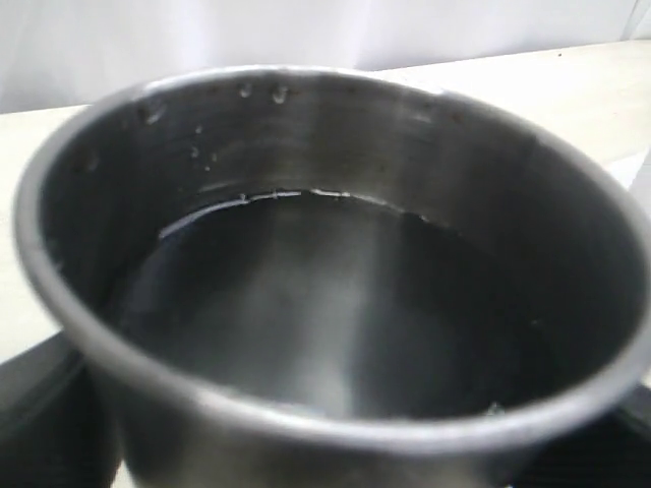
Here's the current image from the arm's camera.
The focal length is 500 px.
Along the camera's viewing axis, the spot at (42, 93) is 15.4 inches out.
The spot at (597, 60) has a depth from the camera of 25.8 inches.
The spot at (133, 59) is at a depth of 16.1 inches.
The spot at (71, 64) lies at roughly 15.3 inches from the camera.
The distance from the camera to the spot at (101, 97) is 16.3 inches.
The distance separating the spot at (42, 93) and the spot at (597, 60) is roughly 25.2 inches.
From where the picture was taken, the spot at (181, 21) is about 16.2 inches away.
